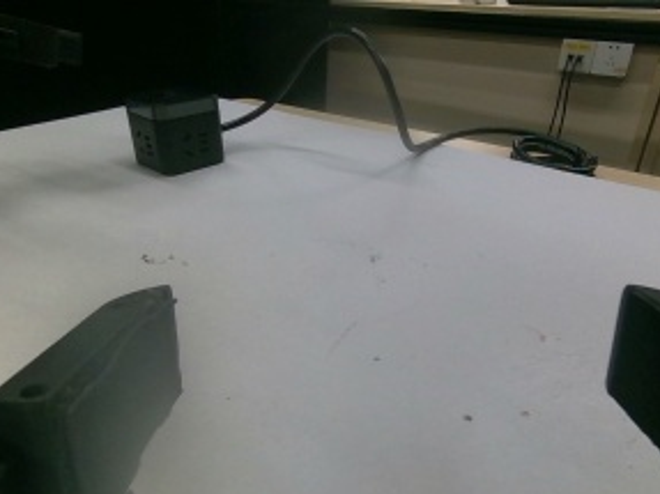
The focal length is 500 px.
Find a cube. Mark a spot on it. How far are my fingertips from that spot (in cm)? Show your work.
Where the fingertips would meet: pixel (388, 304), depth: about 11.2 cm
Cube: pixel (173, 132), depth: about 39.0 cm
Forward = object depth - fingertip depth = 39.0 - 11.2 = 27.8 cm
Right of the fingertips: about -14.6 cm
Down from the fingertips: about -11.8 cm
Distance = sqrt(forward^2 + right^2 + down^2) = sqrt(27.8^2 + (-14.6)^2 + (-11.8)^2) = 33.5 cm
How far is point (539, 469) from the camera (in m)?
0.167
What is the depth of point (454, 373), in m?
0.207
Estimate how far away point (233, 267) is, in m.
0.280
